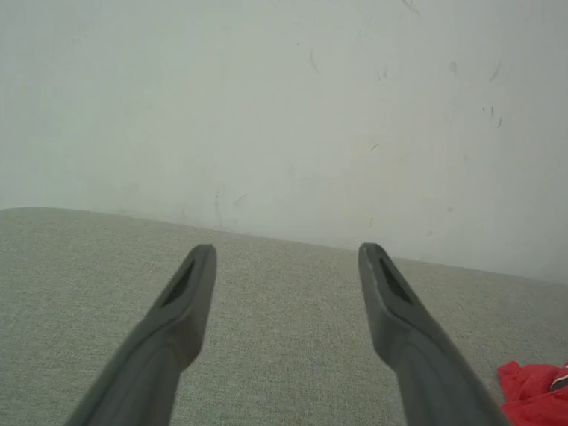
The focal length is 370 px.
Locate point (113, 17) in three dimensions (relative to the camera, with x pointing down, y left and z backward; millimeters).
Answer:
(-276, 240, -518)

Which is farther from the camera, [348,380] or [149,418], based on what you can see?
[348,380]

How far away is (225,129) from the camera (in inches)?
22.83

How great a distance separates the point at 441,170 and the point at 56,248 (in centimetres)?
54.1

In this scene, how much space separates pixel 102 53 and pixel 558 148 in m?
0.715

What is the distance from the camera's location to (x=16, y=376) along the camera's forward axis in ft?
0.827

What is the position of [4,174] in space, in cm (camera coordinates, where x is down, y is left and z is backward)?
(-6.4, 47.3, -63.4)

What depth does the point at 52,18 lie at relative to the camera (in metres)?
0.523

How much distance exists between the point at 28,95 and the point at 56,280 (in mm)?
379

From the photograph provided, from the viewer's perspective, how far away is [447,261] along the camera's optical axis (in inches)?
25.95

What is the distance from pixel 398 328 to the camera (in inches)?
2.88

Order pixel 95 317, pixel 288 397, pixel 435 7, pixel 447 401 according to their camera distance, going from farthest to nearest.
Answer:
pixel 435 7, pixel 95 317, pixel 288 397, pixel 447 401

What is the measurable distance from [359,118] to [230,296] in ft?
1.136

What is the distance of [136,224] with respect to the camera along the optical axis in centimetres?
48.4

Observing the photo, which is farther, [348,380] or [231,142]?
[231,142]

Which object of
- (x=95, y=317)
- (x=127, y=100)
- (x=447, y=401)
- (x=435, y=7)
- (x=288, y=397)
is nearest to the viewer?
(x=447, y=401)

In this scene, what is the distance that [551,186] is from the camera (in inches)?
23.12

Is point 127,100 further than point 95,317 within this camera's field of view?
Yes

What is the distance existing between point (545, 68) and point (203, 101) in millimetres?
509

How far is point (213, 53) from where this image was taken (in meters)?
0.532

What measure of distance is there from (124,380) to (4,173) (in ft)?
2.376

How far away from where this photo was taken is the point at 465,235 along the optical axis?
63.5 cm

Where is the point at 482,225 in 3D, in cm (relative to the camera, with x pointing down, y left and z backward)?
(2.3, -34.5, -62.6)
